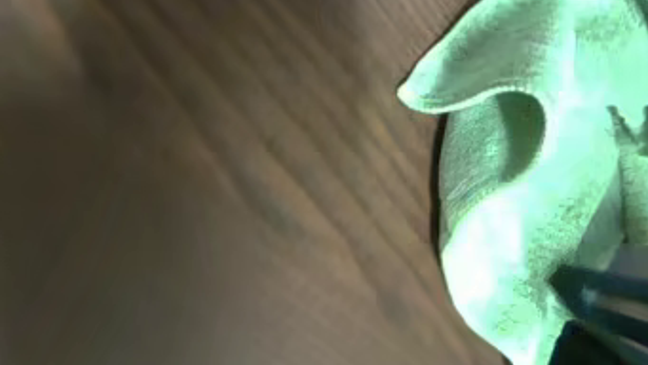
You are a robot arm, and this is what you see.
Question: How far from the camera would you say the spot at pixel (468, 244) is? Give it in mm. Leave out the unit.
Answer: 302

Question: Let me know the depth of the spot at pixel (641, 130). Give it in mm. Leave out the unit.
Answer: 372

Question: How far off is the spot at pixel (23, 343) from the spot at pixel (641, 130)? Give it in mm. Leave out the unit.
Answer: 341

